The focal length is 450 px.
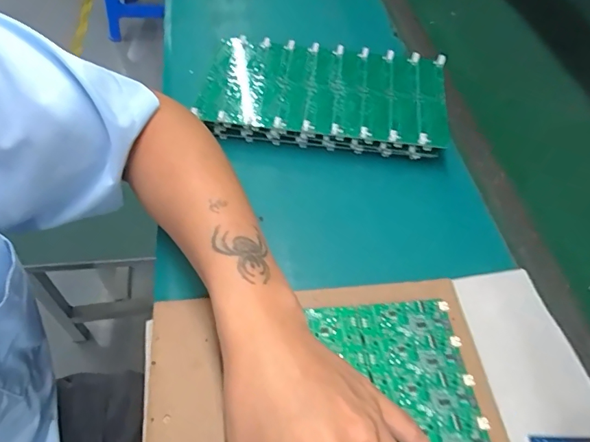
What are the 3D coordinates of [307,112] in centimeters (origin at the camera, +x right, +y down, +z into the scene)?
(1.2, -11.0, 45.3)

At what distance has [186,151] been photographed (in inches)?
13.69

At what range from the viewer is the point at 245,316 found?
261mm

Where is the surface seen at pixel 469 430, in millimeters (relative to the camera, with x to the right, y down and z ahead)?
(114, 138, 297)

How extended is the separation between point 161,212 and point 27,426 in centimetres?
21.1

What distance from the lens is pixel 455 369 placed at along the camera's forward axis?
1.051 ft

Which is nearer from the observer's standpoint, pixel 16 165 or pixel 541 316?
pixel 16 165

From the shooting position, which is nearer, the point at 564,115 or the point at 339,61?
the point at 339,61

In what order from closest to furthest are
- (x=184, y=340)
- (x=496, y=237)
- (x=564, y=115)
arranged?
(x=184, y=340) < (x=496, y=237) < (x=564, y=115)

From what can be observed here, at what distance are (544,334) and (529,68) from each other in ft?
1.31

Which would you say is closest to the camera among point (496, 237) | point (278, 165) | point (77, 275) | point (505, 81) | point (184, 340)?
point (184, 340)

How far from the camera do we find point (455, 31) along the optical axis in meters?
0.68

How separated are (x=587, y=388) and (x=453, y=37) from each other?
531 mm

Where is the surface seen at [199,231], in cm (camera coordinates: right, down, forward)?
(-6.7, 0.8, 30.8)

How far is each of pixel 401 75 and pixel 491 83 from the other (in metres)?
0.22

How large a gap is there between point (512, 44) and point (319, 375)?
0.57 m

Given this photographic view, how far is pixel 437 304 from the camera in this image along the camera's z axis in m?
0.35

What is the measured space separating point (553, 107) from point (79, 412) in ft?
2.17

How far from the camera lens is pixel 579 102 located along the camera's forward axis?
55.3 cm

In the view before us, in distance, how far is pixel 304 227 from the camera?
0.46 metres

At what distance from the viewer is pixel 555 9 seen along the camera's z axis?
68.0 cm

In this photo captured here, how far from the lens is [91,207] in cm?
35.3

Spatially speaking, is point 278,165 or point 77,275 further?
point 77,275
